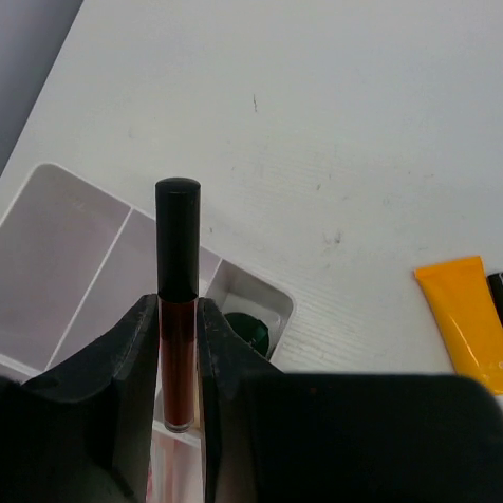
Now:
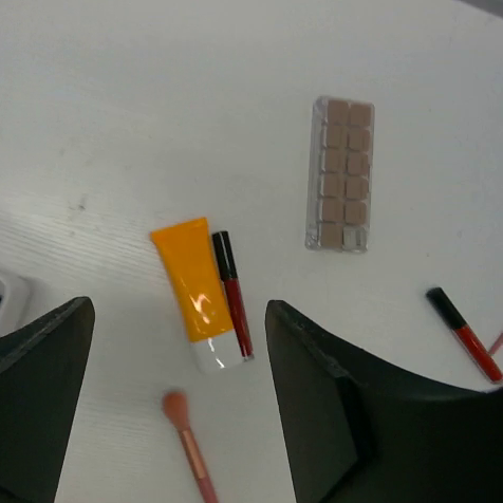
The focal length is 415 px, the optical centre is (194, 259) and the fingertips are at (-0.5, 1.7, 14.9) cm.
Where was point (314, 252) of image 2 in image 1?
out of view
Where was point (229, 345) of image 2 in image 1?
out of view
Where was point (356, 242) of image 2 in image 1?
out of view
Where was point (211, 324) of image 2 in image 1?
[494, 381]
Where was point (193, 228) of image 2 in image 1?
[466, 267]
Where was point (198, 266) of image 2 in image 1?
[474, 310]
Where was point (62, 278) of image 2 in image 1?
[316, 312]
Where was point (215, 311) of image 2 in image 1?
out of view
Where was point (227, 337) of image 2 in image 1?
out of view
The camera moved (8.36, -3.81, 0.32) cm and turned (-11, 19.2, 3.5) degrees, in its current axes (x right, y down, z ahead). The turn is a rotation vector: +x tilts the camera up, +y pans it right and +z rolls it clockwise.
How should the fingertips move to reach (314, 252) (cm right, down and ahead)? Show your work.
In image 1: out of view, so can't triangulate
Depth by eye ≈ 34.3 cm
Right of the camera = (x - centre x) × depth / focal length = (314 - 194) × 34.3 / 415 = 9.9 cm
Down from the camera = (y - centre y) × depth / focal length = (252 - 259) × 34.3 / 415 = -0.6 cm
Offset = (right, down, depth) - fingertips = (9.9, -0.6, 34.3) - (-0.5, 1.7, 14.9) = (10.4, -2.3, 19.4) cm
Would the fingertips close on that exact spot? no
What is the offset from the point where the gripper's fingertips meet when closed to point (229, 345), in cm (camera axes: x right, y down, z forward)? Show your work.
In image 1: out of view, so can't triangulate
Depth by eye ≈ 31.2 cm
Right of the camera = (x - centre x) × depth / focal length = (229 - 194) × 31.2 / 415 = 2.6 cm
Down from the camera = (y - centre y) × depth / focal length = (345 - 259) × 31.2 / 415 = 6.5 cm
Offset = (right, down, depth) - fingertips = (2.6, 6.5, 31.2) - (-0.5, 1.7, 14.9) = (3.1, 4.8, 16.3) cm
Would the fingertips close on that exact spot? no
